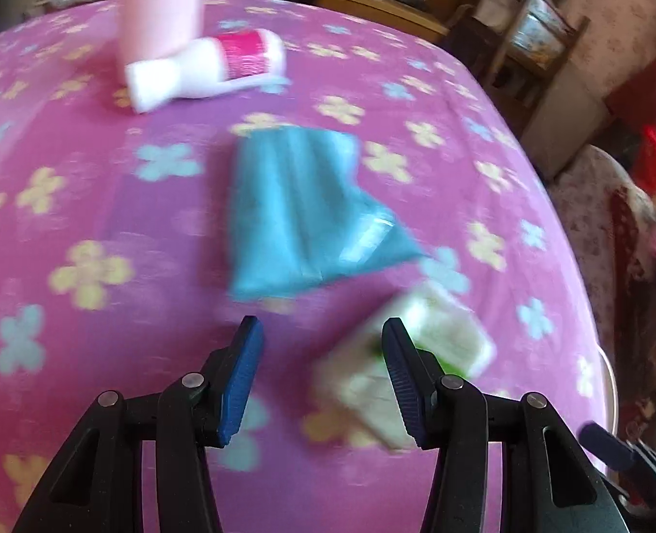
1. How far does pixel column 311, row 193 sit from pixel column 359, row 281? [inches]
About 2.0 in.
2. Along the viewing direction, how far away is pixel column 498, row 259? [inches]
7.9 in, roughly.
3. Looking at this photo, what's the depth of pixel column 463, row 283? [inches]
It's about 7.1 in away.
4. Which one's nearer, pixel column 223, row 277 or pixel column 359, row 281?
Pretty sure it's pixel column 223, row 277.
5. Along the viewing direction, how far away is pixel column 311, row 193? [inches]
It's about 5.6 in away.
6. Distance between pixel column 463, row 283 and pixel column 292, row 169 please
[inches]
~5.0 in
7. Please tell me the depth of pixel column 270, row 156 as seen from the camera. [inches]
It's about 5.8 in away.
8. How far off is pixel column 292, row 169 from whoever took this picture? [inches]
Close to 5.8 in.
